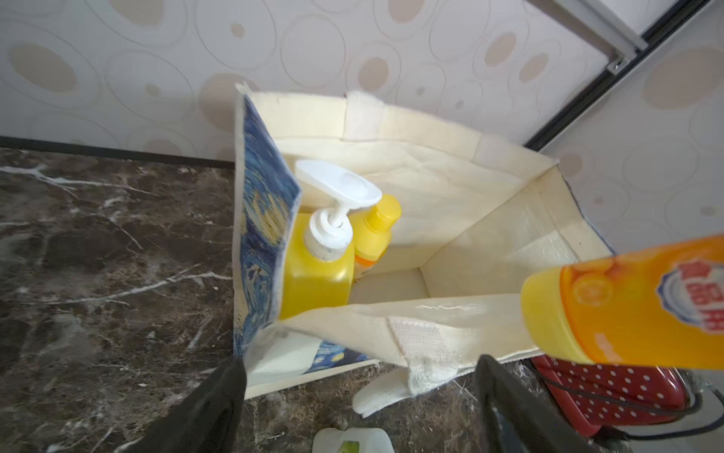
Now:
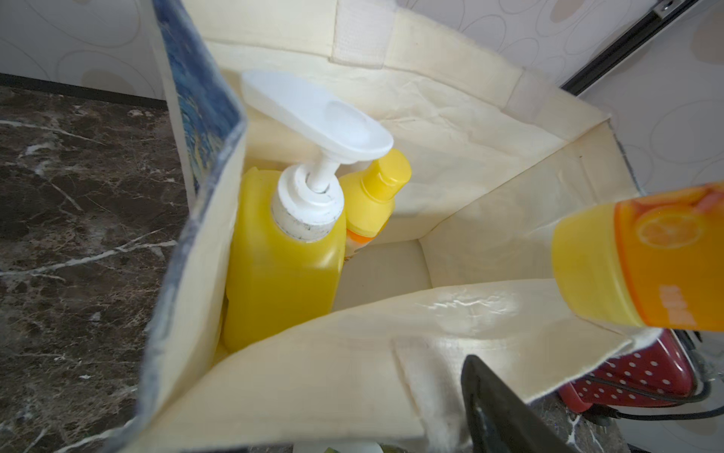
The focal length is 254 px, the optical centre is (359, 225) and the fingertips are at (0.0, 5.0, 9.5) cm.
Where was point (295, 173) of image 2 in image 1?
[320, 215]
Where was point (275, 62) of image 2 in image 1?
[307, 145]
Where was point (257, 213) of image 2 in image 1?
[295, 241]
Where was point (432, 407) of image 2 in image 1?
[414, 353]
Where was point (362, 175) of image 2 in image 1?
[365, 214]
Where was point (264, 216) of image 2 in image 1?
[299, 243]
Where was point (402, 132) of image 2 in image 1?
[396, 180]
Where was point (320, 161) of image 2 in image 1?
[336, 207]
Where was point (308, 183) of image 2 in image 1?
[329, 221]
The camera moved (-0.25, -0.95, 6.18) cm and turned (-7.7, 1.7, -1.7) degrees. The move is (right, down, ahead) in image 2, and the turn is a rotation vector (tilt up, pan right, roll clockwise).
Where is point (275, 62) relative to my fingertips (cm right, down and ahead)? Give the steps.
In image 1: (307, 145)
Lens distortion: small
With the camera's turn undone = (307, 145) rotated by (7.7, -1.7, 1.7) degrees = (299, 103)
Shift in y = 103 − 62 = 41 px
Pixels from centre = 103 − 225 = -122 px
Depth = (focal length × move down − pixels from centre × move ahead) ÷ shift = (254 × (-0.95) − (-122) × 6.18) ÷ 41 = (-241.3 − (-753.96)) ÷ 41 = 512.66 ÷ 41 = 12.5 cm
Right of the camera ≈ -4.1 cm
Down from the camera ≈ -7.5 cm
From the fingertips = (right, down, depth) − fingertips = (-4.1, -7.5, 12.5) − (0.0, 5.0, 9.5) = (-4.1, -12.5, 3.0) cm
Between the fingers? no
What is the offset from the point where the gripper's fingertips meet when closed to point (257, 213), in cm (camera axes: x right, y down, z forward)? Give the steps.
In image 1: (295, 241)
Lens distortion: small
With the camera's turn undone = (295, 241) rotated by (7.7, -1.7, 1.7) degrees = (287, 205)
Shift in x = 287 − 257 = 30 px
Pixels from centre = 287 − 359 = -72 px
Depth = (focal length × move right − pixels from centre × move ahead) ÷ shift = (254 × (-0.25) − (-72) × 6.18) ÷ 30 = (-63.5 − (-444.96)) ÷ 30 = 381.46 ÷ 30 = 12.7 cm
Right of the camera = (x − centre x) × depth ÷ focal length = (257 − 359) × 12.7 ÷ 254 = -5.1 cm
Down from the camera = (y − centre y) × depth ÷ focal length = (213 − 225) × 12.7 ÷ 254 = -0.6 cm
From the fingertips = (right, down, depth) − fingertips = (-5.1, -0.6, 12.7) − (0.0, 5.0, 9.5) = (-5.1, -5.6, 3.2) cm
Between the fingers? no
